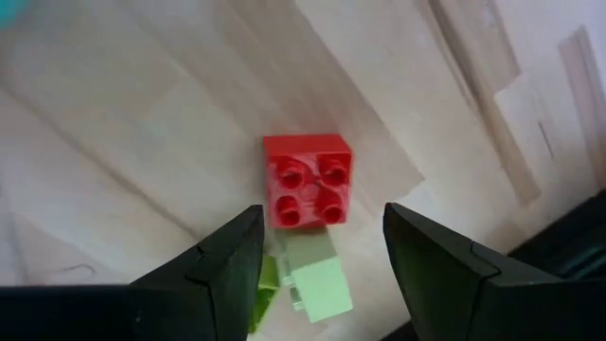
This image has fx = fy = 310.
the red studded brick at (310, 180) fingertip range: 1.7 cm
